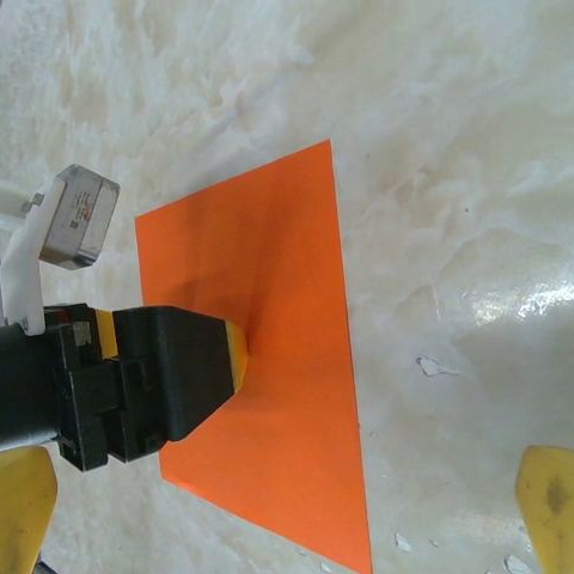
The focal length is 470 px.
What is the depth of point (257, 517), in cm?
26.7
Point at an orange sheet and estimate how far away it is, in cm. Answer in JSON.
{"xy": [244, 251], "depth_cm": 25.7}
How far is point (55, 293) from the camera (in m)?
0.504
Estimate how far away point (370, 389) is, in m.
0.201
